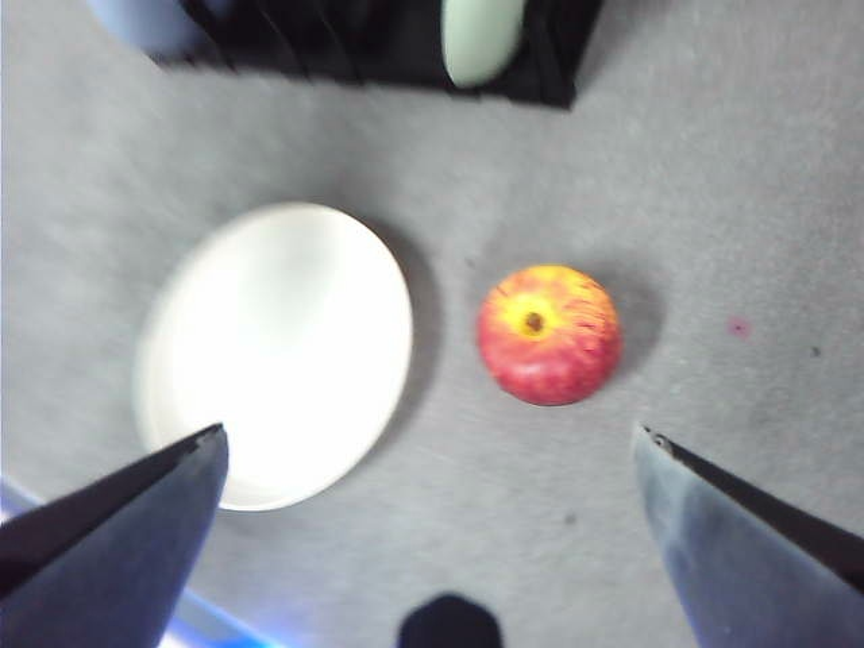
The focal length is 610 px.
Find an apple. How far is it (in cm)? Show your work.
Location: (547, 323)
Edge pixels: (531, 266), (565, 402)
Size in pixels = sqrt((565 - 531)^2 + (402 - 266)^2) = 140 px
Actual size: about 7.0 cm
Distance = focal length * actual size / size in pixels = 610 * 7.0 / 140 = 30.5 cm
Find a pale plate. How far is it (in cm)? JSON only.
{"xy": [277, 336], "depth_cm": 42.4}
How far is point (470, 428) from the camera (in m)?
0.357
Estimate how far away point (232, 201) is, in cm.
47.9
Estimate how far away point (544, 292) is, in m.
0.297
